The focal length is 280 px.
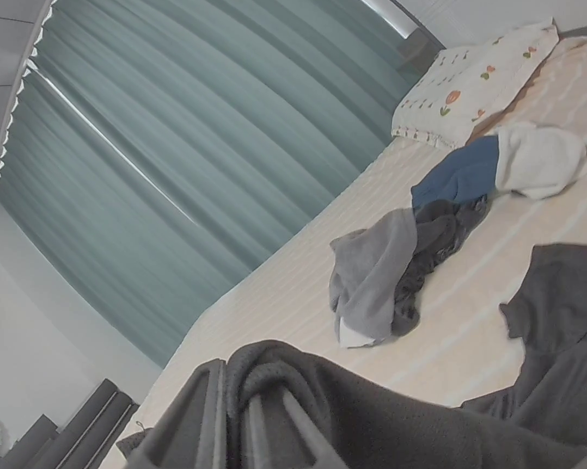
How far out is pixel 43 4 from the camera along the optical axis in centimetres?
115.5

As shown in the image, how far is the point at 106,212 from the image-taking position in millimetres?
1890

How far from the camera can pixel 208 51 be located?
1.396m

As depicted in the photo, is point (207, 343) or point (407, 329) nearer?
point (407, 329)

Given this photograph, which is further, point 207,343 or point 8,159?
point 8,159

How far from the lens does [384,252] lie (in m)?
0.458

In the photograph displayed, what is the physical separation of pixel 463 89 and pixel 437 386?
2.219ft

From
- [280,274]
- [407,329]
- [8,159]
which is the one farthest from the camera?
[8,159]

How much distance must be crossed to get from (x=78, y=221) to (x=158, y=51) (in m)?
1.582

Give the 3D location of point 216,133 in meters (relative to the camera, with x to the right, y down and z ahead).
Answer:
(-0.446, -0.615, 1.592)

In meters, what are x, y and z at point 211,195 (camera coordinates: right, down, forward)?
(-0.524, -0.254, 1.756)

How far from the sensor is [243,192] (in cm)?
173.3

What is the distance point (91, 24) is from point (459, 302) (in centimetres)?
240.3

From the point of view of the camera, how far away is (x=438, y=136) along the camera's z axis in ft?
2.453

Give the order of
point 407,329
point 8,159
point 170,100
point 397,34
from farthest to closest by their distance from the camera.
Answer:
point 8,159, point 170,100, point 397,34, point 407,329

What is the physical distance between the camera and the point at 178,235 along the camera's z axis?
1902 mm

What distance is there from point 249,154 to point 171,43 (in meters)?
0.857

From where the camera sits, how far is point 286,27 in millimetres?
1331

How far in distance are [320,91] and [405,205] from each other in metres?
1.029

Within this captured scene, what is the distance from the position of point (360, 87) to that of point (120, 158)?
1.640 meters

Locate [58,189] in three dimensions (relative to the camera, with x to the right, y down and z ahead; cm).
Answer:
(-199.1, -37.1, 185.5)

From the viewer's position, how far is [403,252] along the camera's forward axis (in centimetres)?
45.6

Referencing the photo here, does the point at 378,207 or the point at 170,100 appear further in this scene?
the point at 170,100
